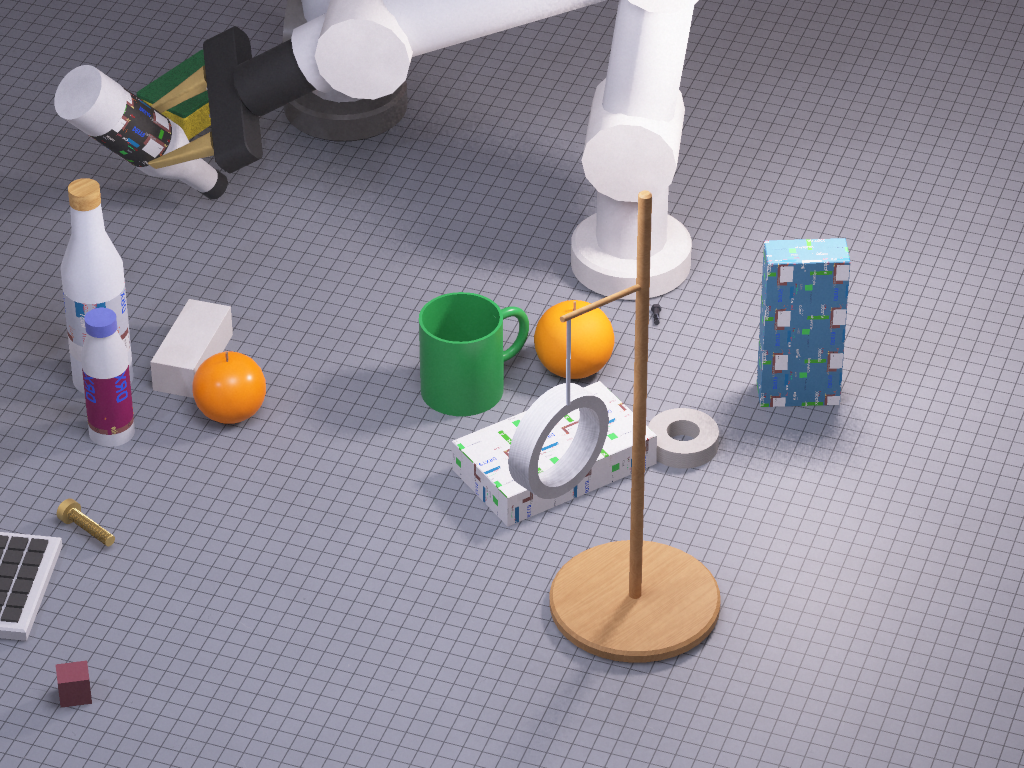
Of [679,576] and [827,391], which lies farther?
[827,391]

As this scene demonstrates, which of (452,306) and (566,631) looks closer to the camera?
(566,631)

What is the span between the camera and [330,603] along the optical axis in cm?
309.2

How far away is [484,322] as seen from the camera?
331.8 cm

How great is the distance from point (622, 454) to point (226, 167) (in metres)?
0.513

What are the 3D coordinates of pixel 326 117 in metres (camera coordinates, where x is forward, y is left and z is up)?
(3.646, 0.200, 0.287)

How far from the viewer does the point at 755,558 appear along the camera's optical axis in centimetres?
313.7

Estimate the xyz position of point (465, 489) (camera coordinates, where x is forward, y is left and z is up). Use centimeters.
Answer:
(321.5, 4.4, -10.0)

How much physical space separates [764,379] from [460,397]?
0.970ft

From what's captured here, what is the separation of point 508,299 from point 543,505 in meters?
0.332

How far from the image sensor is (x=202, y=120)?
12.051 feet

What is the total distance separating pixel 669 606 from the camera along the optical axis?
10.059 ft

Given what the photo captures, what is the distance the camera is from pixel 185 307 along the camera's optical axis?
3.378 m

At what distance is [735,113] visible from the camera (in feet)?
12.158

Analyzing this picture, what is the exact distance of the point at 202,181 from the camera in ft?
11.534

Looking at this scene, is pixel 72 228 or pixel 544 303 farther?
pixel 544 303

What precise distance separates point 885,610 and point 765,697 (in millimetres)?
162

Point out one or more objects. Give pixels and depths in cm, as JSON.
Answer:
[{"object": "box", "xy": [802, 322], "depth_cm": 324.5}]
